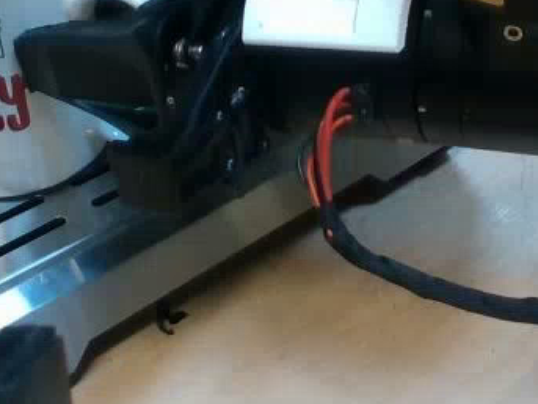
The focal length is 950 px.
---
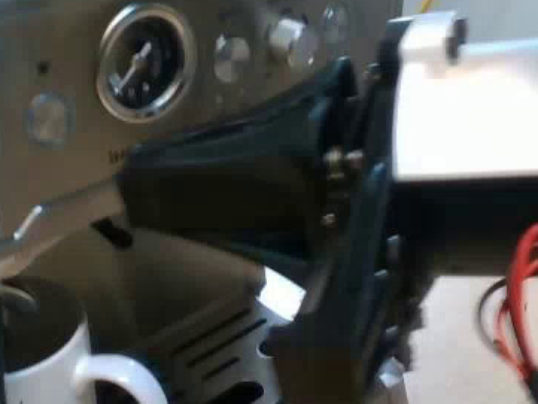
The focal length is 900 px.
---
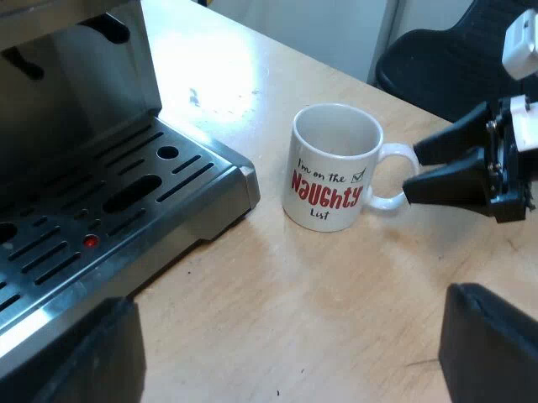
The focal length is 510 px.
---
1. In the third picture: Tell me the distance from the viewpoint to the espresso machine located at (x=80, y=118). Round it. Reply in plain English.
The espresso machine located at (x=80, y=118) has a depth from the camera of 43 centimeters.
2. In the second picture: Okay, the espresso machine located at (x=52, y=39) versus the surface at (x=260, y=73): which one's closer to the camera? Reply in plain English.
Of the espresso machine located at (x=52, y=39) and the surface at (x=260, y=73), nearest the camera position is the espresso machine located at (x=52, y=39).
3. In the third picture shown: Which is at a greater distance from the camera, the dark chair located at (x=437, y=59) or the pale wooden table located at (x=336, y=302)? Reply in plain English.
Of the two, the dark chair located at (x=437, y=59) and the pale wooden table located at (x=336, y=302), the farther is the dark chair.
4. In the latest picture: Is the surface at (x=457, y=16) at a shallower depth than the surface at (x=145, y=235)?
No
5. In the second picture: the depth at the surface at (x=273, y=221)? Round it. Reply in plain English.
The photo places the surface at (x=273, y=221) at a depth of 24 centimeters.
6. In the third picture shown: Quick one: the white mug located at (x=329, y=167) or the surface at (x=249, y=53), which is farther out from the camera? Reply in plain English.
Between the surface at (x=249, y=53) and the white mug located at (x=329, y=167), the more distant from the lens is the surface at (x=249, y=53).
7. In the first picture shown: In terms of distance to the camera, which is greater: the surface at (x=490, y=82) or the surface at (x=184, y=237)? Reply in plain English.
Of the surface at (x=490, y=82) and the surface at (x=184, y=237), the one sitting further away is the surface at (x=184, y=237).
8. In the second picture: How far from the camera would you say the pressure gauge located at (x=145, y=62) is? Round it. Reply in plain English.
In camera coordinates, the pressure gauge located at (x=145, y=62) has a depth of 34 centimeters.
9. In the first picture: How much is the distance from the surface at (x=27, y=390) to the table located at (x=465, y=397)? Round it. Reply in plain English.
As the crow flies, the surface at (x=27, y=390) to the table located at (x=465, y=397) is 30 centimeters.
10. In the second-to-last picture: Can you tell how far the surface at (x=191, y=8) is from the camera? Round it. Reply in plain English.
The range from the camera to the surface at (x=191, y=8) is 34 centimeters.
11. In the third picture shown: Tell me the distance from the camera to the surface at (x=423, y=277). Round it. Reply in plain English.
The range from the camera to the surface at (x=423, y=277) is 46 centimeters.
